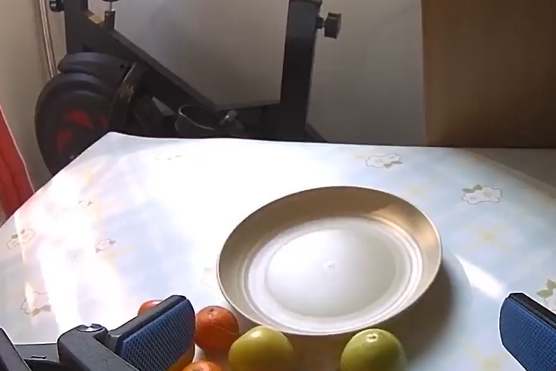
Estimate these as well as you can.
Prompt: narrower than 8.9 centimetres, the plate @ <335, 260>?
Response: no

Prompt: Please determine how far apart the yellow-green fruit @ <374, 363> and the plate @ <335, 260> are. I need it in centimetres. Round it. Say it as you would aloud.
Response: fifteen centimetres

